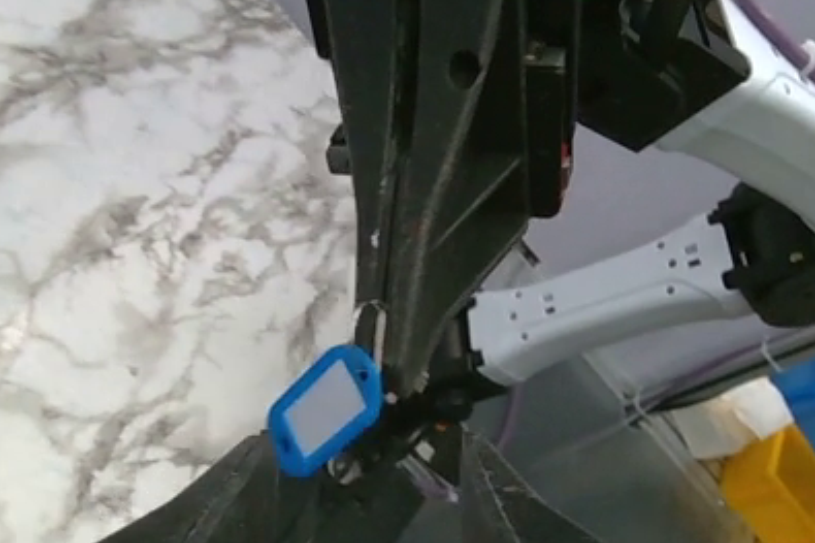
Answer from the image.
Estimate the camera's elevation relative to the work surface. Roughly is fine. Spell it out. Fifty-six centimetres.
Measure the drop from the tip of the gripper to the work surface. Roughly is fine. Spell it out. Forty-four centimetres.
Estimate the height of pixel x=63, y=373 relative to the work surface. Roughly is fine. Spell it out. Zero centimetres.
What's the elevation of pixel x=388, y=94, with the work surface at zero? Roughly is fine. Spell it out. Forty-four centimetres.
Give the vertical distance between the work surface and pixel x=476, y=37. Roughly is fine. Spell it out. Forty-six centimetres.
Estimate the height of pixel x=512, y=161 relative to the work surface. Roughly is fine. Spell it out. Forty-three centimetres.
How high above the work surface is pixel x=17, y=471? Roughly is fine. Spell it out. Zero centimetres.
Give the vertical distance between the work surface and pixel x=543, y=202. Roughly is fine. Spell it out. Forty-two centimetres.
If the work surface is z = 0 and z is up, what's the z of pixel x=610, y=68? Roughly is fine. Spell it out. Forty-three centimetres.
